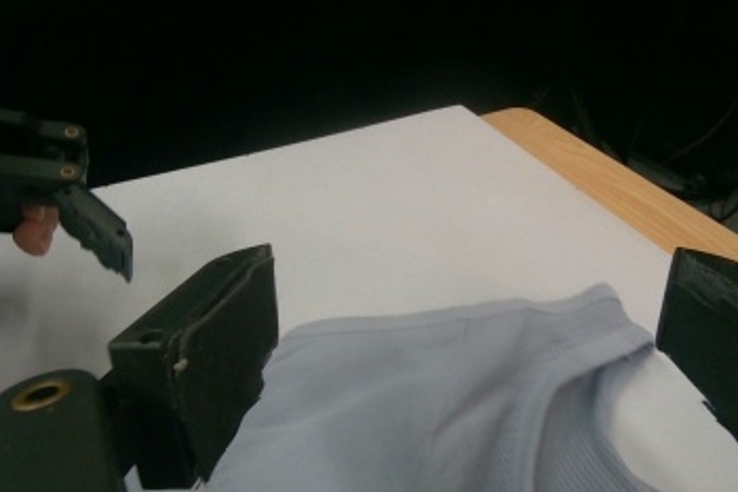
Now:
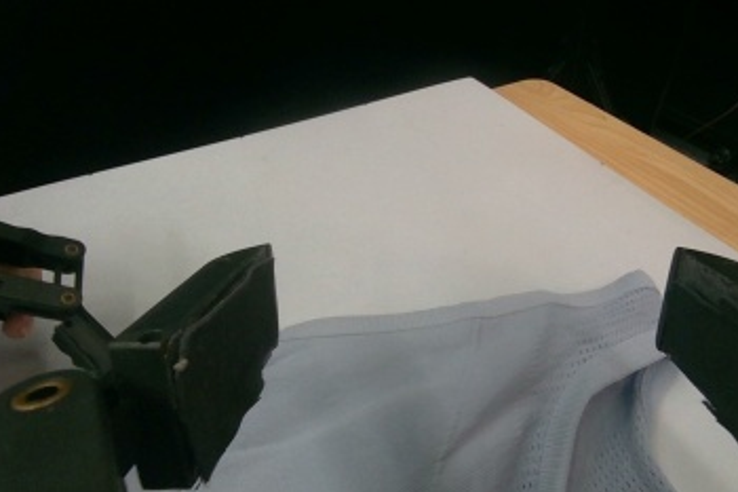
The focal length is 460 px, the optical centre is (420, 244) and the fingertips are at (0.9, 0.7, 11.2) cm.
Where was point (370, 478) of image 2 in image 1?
[370, 450]
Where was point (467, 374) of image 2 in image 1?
[454, 366]
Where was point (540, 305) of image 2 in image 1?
[518, 310]
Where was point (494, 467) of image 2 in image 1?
[476, 442]
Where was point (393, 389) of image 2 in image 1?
[389, 378]
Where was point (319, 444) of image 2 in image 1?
[325, 424]
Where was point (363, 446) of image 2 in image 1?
[363, 426]
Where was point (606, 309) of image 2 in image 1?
[573, 315]
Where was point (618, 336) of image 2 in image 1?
[583, 338]
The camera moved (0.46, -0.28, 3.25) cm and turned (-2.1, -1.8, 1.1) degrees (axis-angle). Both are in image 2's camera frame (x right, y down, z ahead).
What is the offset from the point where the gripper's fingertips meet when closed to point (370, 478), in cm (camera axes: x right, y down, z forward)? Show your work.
Same point in image 1: (370, 450)
Lens distortion: small
Corrected for the turn = (370, 450) rotated by (2.1, 1.8, -1.1) degrees = (389, 430)
Parallax in y = 430 - 478 = -48 px
Pixels from centre = 430 - 244 = 186 px
Depth = (focal length * move down - pixels from centre * move ahead) / parallax = (460 * (-0.28) - 186 * 3.25) / (-48) = (-128.8 - 604.5) / (-48) = -733.3 / (-48) = 15.3 cm
Right of the camera = (x - centre x) * depth / focal length = (370 - 420) * 15.3 / 460 = -1.7 cm
Down from the camera = (y - centre y) * depth / focal length = (478 - 244) * 15.3 / 460 = 7.8 cm
From the fingertips = (right, down, depth) - fingertips = (-1.7, 7.8, 15.3) - (0.9, 0.7, 11.2) = (-2.6, 7.1, 4.1) cm
If I closed now, would that point be between the fingertips? no
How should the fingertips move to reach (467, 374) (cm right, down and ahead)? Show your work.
Same point in image 1: (454, 366)
Lens distortion: small
Corrected for the turn = (454, 366) rotated by (2.1, 1.8, -1.1) degrees = (470, 348)
Parallax in y = 348 - 374 = -26 px
Pixels from centre = 348 - 244 = 104 px
Depth = (focal length * move down - pixels from centre * move ahead) / parallax = (460 * (-0.28) - 104 * 3.25) / (-26) = (-128.8 - 338) / (-26) = -466.8 / (-26) = 18.0 cm
Right of the camera = (x - centre x) * depth / focal length = (467 - 420) * 18.0 / 460 = 1.8 cm
Down from the camera = (y - centre y) * depth / focal length = (374 - 244) * 18.0 / 460 = 5.1 cm
From the fingertips = (right, down, depth) - fingertips = (1.8, 5.1, 18.0) - (0.9, 0.7, 11.2) = (0.9, 4.4, 6.8) cm
If I closed now, would that point be between the fingertips? no
